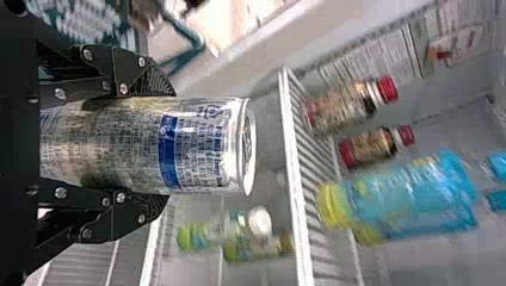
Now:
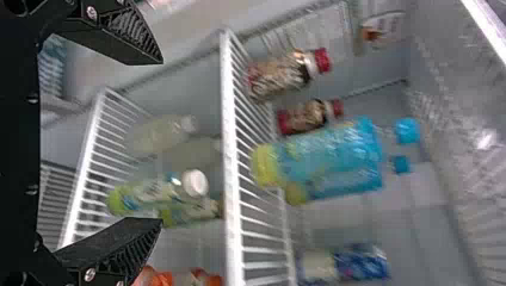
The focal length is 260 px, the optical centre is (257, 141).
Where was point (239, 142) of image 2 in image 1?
[303, 182]
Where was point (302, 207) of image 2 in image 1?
[376, 248]
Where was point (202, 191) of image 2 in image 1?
[266, 230]
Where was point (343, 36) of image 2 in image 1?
[407, 58]
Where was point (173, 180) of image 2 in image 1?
[238, 218]
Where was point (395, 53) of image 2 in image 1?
[474, 68]
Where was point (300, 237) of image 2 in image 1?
[375, 278]
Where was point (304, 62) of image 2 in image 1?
[367, 93]
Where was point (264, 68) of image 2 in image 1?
[324, 103]
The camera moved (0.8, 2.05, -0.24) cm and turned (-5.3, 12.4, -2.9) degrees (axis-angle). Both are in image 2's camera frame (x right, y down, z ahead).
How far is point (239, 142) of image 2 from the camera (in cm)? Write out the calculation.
Match in image 1: (303, 182)
Lens distortion: small
With the camera's turn undone = (303, 182) rotated by (5.3, -12.4, 2.9) degrees = (245, 158)
Shift in y = 158 − 142 = 16 px
Pixels from centre = 158 − 141 = 17 px
Depth = (focal length × move down − pixels from centre × move ahead) / shift = (260 × 2.05 − 17 × (-0.24)) / 16 = (533 − (-4.08)) / 16 = 537.08 / 16 = 33.6 cm
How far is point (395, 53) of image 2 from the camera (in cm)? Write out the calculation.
Match in image 1: (474, 68)
Lens distortion: small
With the camera's turn undone = (474, 68) rotated by (5.3, -12.4, 2.9) degrees = (400, 62)
Shift in y = 62 − 53 = 9 px, too small to triangulate
Depth by eye ≈ 49.9 cm
